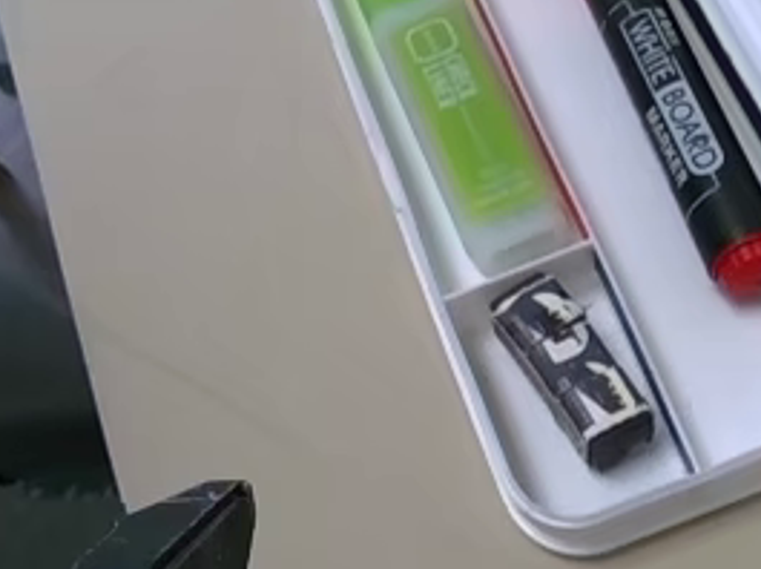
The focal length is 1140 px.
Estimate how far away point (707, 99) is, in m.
0.256
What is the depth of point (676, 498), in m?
0.228
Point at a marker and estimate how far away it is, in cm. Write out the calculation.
Position in the image: (725, 205)
Edges: (637, 107), (701, 75)
Span in the image = √((701 - 637)² + (107 - 75)²) = 72 px
Physical span ≈ 1.6 cm
Distance = focal length × physical span / span in the image = 1140 × 1.6 / 72 = 25.3 cm
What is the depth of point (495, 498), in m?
0.249
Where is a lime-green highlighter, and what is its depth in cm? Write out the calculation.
Position in the image: (489, 168)
Edges: (405, 106), (494, 67)
Span in the image = √((494 - 405)² + (106 - 67)²) = 97 px
Physical span ≈ 2.4 cm
Distance = focal length × physical span / span in the image = 1140 × 2.4 / 97 = 28.2 cm
